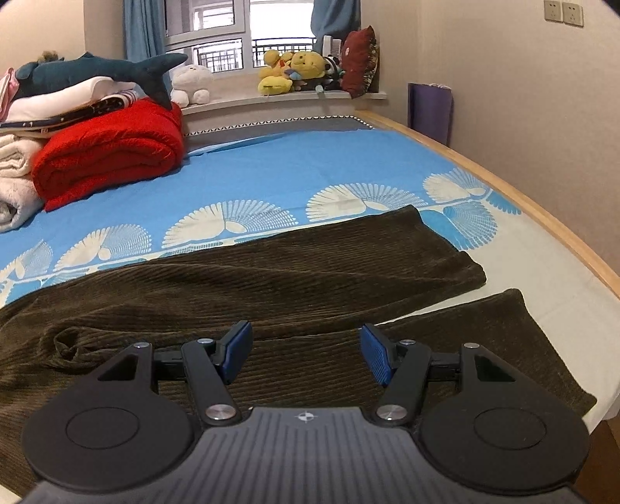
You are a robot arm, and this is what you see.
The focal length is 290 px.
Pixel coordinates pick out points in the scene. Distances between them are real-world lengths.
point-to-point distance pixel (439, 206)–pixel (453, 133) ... 0.86 metres.
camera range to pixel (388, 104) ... 1.35 metres.
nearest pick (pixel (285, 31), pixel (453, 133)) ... Pixel (453, 133).
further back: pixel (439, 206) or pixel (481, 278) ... Pixel (439, 206).
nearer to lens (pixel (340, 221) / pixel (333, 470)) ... Pixel (333, 470).
